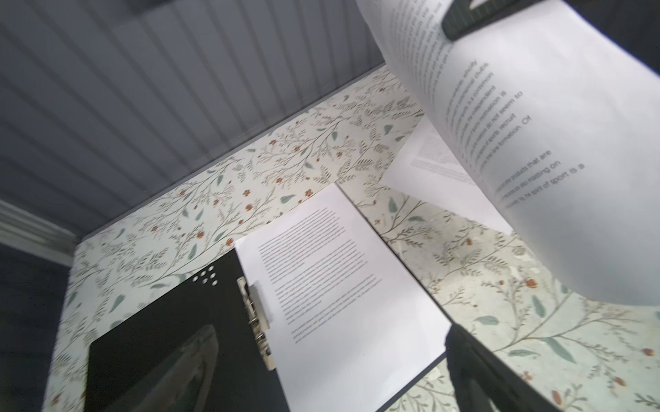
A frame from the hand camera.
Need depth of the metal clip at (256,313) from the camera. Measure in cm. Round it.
Roughly 32 cm.
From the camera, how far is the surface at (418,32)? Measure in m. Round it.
Roughly 0.16 m.
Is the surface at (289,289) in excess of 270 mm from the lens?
Yes.
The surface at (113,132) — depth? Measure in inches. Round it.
Roughly 19 in.
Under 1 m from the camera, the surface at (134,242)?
Yes.
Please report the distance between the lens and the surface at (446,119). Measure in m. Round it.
Roughly 0.17 m.
